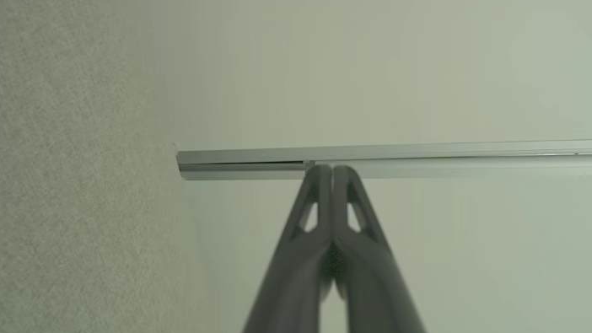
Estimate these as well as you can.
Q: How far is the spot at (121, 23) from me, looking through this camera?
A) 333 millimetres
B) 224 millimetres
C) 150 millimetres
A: A
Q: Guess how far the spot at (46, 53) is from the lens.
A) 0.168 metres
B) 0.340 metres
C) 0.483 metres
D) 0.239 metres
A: D
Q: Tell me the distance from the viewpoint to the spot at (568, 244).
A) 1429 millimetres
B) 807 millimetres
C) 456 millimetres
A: B
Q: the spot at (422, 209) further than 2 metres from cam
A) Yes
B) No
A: B
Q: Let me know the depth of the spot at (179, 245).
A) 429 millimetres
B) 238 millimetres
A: A
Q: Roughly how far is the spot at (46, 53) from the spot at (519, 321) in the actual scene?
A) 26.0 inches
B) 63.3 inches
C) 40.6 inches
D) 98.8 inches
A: C
